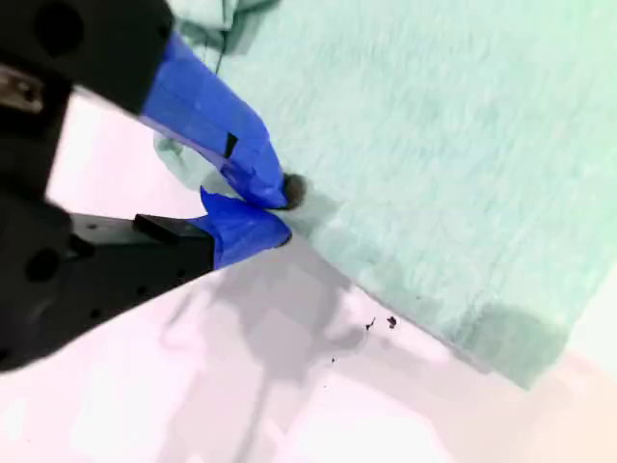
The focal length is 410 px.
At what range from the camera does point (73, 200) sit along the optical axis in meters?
0.220

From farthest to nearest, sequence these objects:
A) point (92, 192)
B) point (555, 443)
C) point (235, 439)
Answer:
point (92, 192) → point (235, 439) → point (555, 443)

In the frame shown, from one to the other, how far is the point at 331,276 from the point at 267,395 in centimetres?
5.2

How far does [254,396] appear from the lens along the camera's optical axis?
15.1 centimetres

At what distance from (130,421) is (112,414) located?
12 millimetres

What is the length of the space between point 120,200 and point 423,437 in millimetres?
171

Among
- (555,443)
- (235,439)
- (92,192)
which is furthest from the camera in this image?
(92,192)

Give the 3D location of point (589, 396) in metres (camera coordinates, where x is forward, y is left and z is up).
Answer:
(0.105, -0.064, -0.047)

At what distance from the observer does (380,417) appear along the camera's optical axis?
128mm

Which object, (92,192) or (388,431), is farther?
(92,192)

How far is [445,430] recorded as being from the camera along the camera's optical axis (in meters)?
0.119

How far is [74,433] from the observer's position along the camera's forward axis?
0.629ft

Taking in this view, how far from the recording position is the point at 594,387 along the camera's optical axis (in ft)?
0.345

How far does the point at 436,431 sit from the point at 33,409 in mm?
200

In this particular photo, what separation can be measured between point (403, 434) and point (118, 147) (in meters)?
0.188

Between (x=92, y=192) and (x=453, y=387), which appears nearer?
(x=453, y=387)

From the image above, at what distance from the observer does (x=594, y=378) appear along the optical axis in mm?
105

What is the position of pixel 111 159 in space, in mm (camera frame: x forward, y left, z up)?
(210, 109, 35)

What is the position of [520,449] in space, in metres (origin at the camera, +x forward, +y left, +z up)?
(0.110, -0.049, -0.064)

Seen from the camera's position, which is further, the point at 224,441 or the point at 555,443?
the point at 224,441

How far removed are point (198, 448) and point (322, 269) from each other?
0.291 feet

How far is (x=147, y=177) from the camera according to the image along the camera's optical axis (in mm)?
196

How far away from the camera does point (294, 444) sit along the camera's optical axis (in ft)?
0.460
